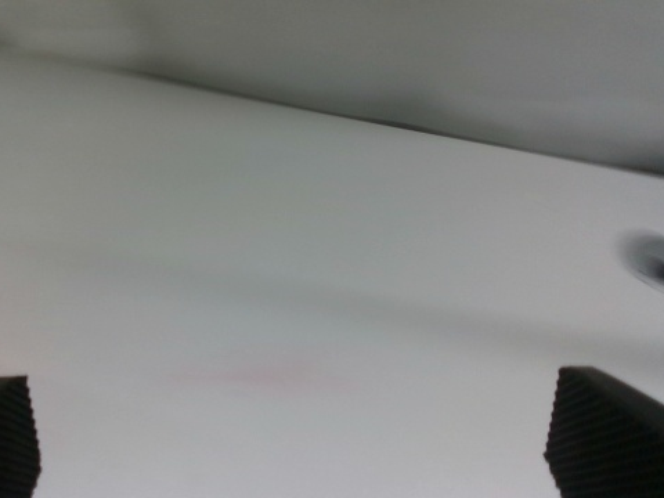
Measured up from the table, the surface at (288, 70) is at 0.024 metres.
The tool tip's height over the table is 0.246 metres.
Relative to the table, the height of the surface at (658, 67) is 0.078 metres.
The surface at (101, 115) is 0.000 metres above the table.
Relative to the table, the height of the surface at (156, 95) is 0.000 metres.
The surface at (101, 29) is 0.037 metres above the table.
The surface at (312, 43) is 0.056 metres above the table.
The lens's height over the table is 0.358 metres.
